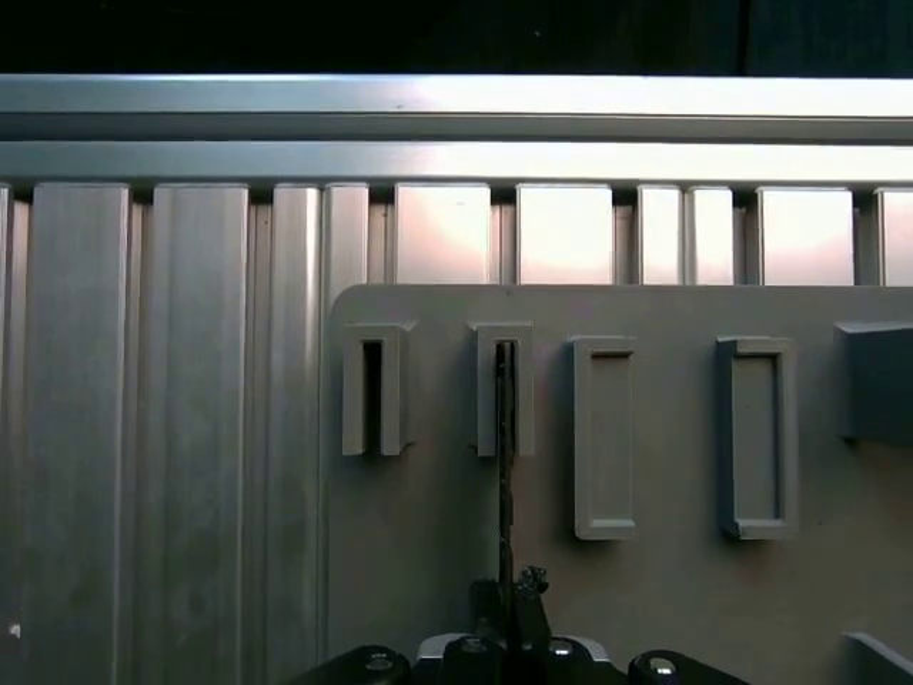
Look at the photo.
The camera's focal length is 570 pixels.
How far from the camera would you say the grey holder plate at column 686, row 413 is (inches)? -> 6.9
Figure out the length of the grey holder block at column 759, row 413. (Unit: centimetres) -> 5.8
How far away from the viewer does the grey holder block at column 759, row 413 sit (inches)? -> 6.5
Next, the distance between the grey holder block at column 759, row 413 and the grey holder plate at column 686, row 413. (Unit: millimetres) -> 20
